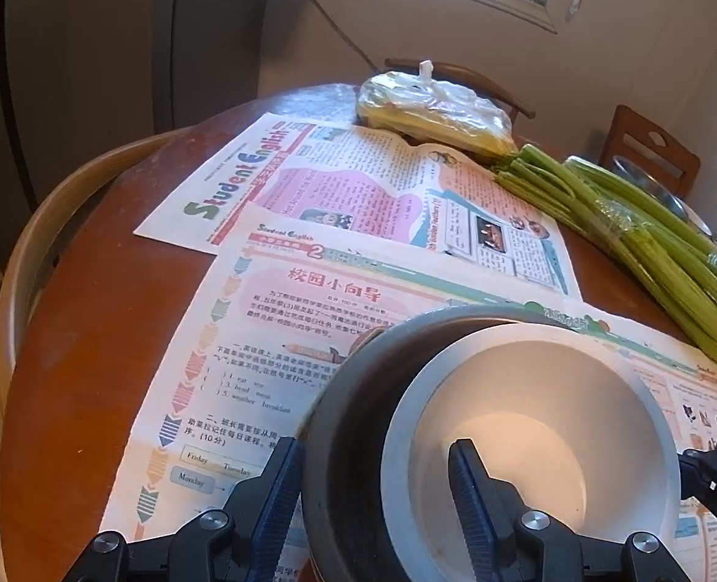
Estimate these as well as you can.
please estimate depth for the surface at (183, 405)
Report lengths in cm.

17.5

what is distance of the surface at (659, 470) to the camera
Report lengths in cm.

9.1

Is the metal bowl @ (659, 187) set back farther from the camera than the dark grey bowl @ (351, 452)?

yes

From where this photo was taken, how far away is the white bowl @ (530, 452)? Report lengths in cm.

12.7

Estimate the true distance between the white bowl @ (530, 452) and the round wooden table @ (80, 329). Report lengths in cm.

25.5

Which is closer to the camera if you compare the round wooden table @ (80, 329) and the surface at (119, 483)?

surface at (119, 483)

